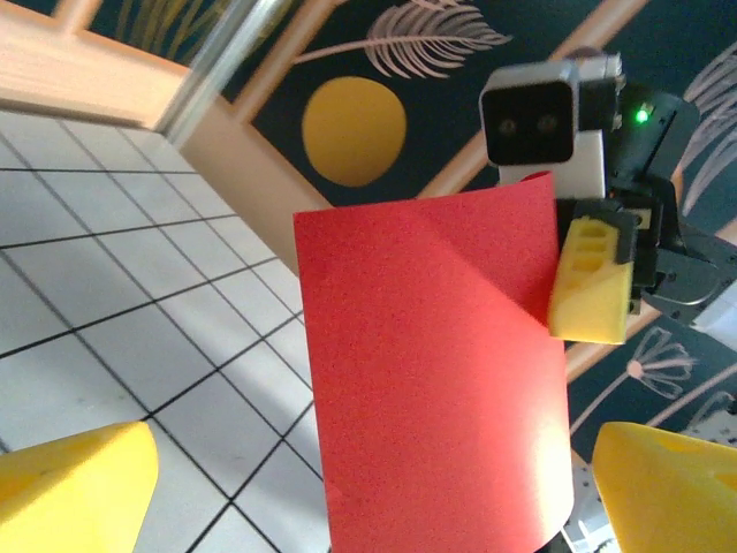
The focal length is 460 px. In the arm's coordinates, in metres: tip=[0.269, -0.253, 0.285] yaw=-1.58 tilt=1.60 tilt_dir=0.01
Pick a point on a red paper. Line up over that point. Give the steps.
Red paper: at (435, 360)
Spot straight below the gripper: below the picture
Offset right in the picture ≈ 0.031 m
Offset up in the picture ≈ 0.062 m
Picture right, in the arm's axes = (cos(yaw), sin(yaw)) = (cos(-1.58), sin(-1.58)) = (-0.009, -1.000)
Picture up, in the arm's axes = (-sin(yaw), cos(yaw)) = (1.000, -0.009)
Move = offset right · picture right + offset up · picture up = 0.031 · (-0.009, -1.000) + 0.062 · (1.000, -0.009) = (0.062, -0.032) m
Goal = tip + move = (0.269, -0.253) + (0.062, -0.032) = (0.331, -0.285) m
Length of the move = √(0.062² + (-0.032)²) = 0.070 m
Already lined up (within 0.02 m)? 0.070 ≥ 0.02, so no
